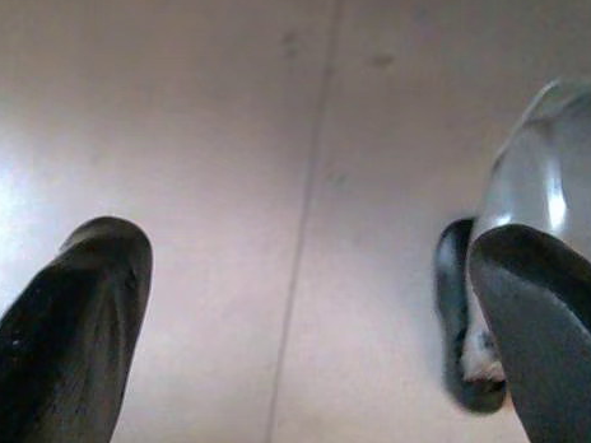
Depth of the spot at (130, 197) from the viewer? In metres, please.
0.581
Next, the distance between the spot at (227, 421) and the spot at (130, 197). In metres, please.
0.281
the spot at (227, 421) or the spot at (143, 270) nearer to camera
spot at (143, 270)
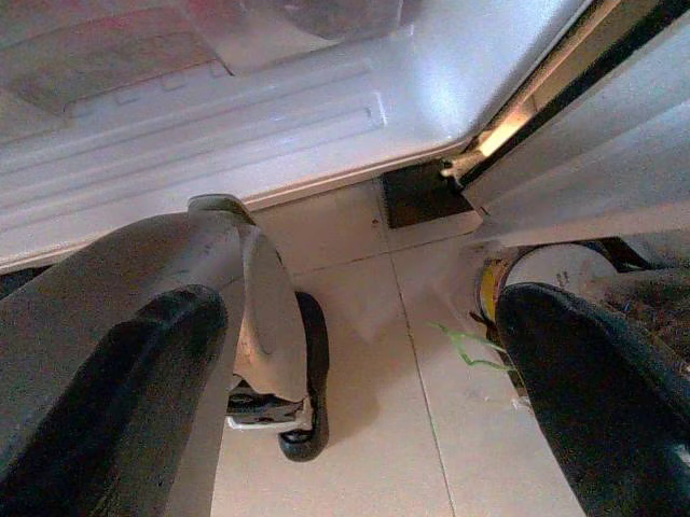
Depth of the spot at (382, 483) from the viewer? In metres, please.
0.568
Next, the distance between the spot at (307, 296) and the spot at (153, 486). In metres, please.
0.501
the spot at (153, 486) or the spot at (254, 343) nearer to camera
spot at (153, 486)
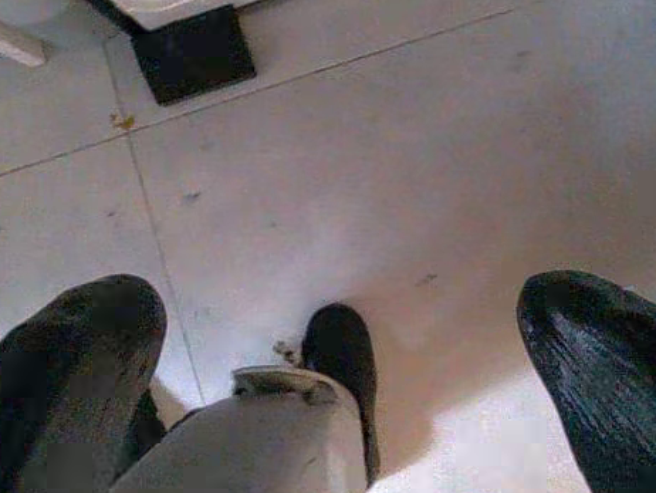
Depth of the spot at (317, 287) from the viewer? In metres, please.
0.642
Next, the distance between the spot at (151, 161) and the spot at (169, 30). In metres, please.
0.144
